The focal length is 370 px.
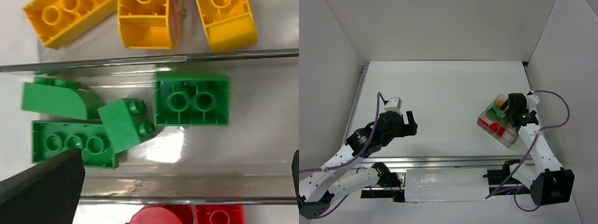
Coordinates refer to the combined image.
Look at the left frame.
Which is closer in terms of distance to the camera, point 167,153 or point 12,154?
point 167,153

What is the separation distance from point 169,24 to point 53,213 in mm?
134

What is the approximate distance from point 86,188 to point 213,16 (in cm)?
15.4

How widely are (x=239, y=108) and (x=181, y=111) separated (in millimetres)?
45

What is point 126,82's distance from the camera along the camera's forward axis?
273 millimetres

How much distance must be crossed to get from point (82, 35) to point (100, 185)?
0.367 ft

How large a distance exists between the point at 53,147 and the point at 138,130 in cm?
7.4

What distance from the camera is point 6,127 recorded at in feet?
0.983

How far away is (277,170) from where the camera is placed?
245 millimetres

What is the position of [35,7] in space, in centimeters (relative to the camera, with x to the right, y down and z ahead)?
(-7.9, -7.3, 26.9)

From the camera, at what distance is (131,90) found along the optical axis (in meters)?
0.272

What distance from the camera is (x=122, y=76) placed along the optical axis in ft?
0.895

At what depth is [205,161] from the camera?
0.850 feet

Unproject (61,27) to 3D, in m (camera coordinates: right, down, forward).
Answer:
(-0.061, -0.059, 0.266)

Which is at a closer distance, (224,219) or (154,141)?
(224,219)

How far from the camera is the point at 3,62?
27.1 cm

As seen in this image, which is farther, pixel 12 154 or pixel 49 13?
pixel 12 154

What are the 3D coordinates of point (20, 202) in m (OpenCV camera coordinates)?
(-0.035, 0.025, 0.105)

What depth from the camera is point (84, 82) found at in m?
0.281

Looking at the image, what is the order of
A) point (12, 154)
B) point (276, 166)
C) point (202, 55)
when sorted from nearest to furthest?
point (202, 55)
point (276, 166)
point (12, 154)

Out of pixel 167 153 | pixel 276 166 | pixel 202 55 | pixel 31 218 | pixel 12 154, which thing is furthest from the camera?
pixel 12 154

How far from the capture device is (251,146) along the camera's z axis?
0.249 m

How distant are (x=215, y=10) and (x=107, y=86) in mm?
97
